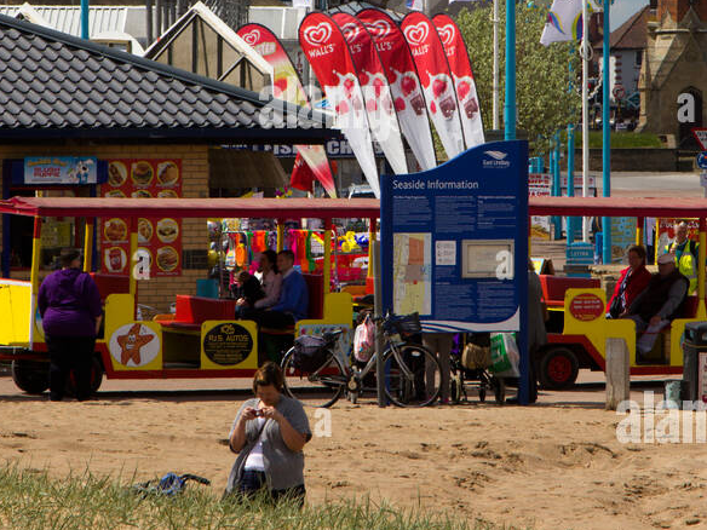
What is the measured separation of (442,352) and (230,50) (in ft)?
66.6

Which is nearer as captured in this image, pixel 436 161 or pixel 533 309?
pixel 533 309

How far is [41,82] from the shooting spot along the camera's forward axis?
2265 cm

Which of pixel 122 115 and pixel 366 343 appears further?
pixel 122 115

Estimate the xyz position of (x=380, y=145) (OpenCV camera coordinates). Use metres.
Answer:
(0.55, -2.41, 33.77)

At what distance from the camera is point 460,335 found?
18367mm

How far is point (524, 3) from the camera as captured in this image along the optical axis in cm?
7570

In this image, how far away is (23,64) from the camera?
2308 centimetres

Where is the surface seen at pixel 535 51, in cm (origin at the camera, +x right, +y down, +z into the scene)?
(778, -912, 7123)

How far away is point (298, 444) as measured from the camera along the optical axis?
10.6 meters

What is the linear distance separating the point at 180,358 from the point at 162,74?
6042 millimetres

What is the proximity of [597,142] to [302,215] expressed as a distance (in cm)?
6198

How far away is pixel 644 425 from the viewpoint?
16.1 m

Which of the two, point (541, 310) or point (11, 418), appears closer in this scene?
point (11, 418)

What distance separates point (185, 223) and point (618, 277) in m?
6.20

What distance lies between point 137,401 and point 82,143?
5677 millimetres

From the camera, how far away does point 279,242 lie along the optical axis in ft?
88.8

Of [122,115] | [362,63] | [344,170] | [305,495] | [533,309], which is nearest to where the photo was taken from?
[305,495]

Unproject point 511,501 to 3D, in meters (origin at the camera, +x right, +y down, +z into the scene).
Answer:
(1.21, 1.81, 13.02)

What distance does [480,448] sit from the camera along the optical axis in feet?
48.8

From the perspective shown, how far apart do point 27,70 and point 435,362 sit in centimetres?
833

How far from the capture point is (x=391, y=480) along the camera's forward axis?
44.0 ft

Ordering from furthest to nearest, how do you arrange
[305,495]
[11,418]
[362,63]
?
[362,63] → [11,418] → [305,495]
